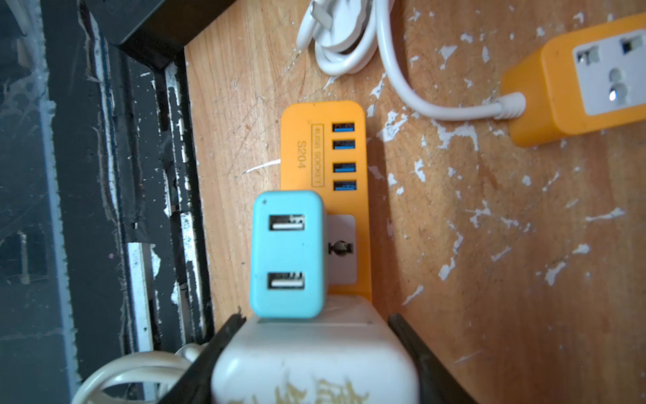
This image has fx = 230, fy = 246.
1. Are my fingertips within 1 inch of the teal plug at (286, 256)?
Nope.
2. Quick one: fingertip distance to the short orange socket strip at (304, 146)? In inches, please. A rough figure will do.
3
